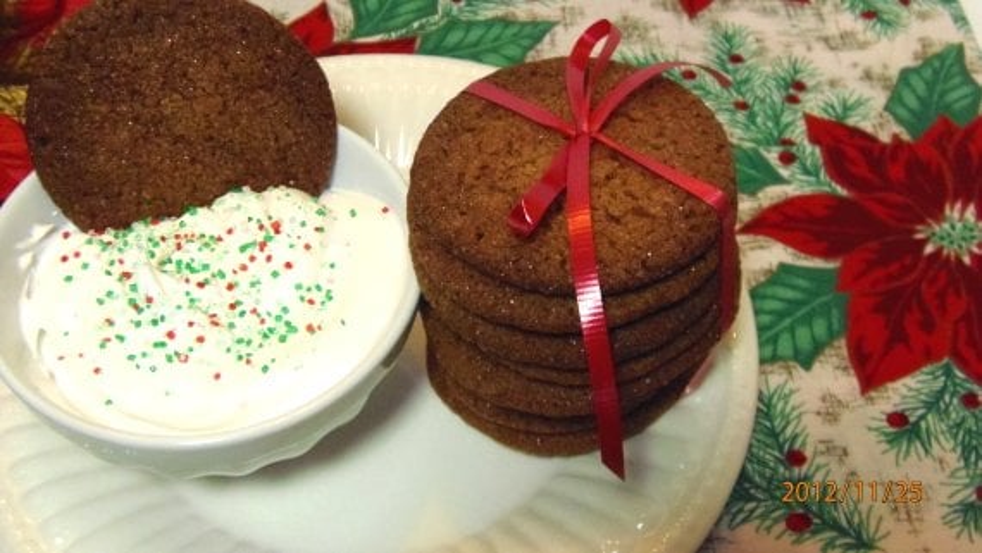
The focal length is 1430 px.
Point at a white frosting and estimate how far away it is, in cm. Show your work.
Pixel: (214, 309)
Endpoints: (35, 347), (407, 264)
Apparent span = sqrt((407 - 35)^2 + (347 - 264)^2) = 381 px
Actual span ≈ 9.3 cm
Depth = focal length * actual span / apparent span = 1430 * 9.3 / 381 = 34.9 cm
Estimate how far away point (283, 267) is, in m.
0.35
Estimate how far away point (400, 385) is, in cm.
38.2
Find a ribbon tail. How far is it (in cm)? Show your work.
Pixel: (591, 307)
Endpoints: (574, 138), (619, 476)
Apparent span = sqrt((619 - 574)^2 + (476 - 138)^2) = 341 px
Actual span ≈ 7.7 cm
Depth = focal length * actual span / apparent span = 1430 * 7.7 / 341 = 32.3 cm
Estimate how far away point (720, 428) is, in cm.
35.8
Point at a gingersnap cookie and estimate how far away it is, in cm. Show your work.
Pixel: (622, 190)
Endpoints: (412, 183), (733, 183)
Apparent span = 733 - 412 = 321 px
Actual span ≈ 7.5 cm
Depth = focal length * actual span / apparent span = 1430 * 7.5 / 321 = 33.4 cm
